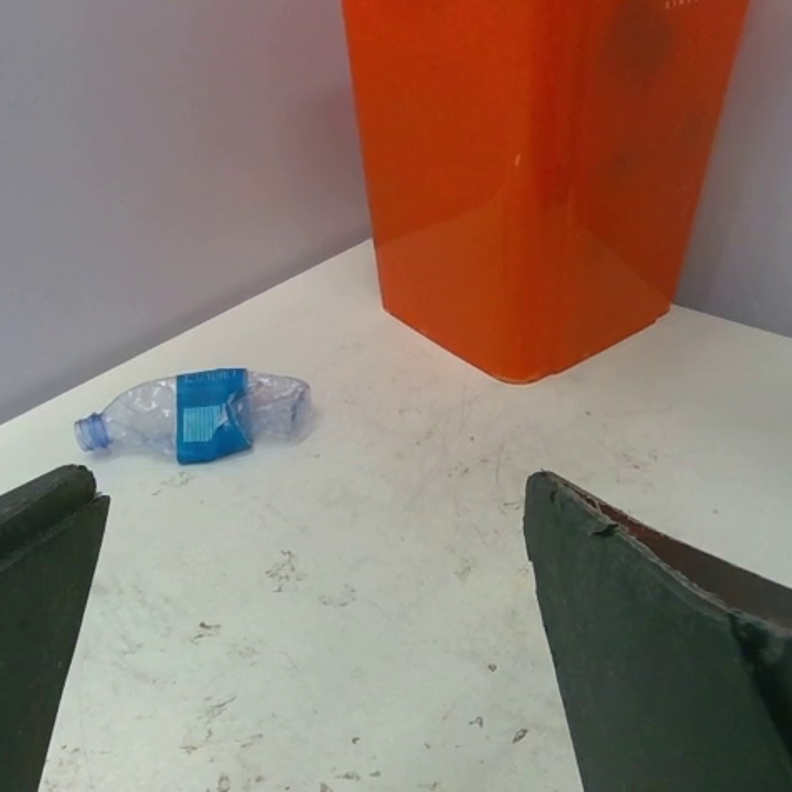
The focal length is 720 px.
Seen through the front of a slide of this image, which side holds the bottle located at 197,416, left or right?
Answer:
left
Suppose you trimmed away the left half of the picture. Would most of the bottle located at 197,416 remain?
Answer:
no
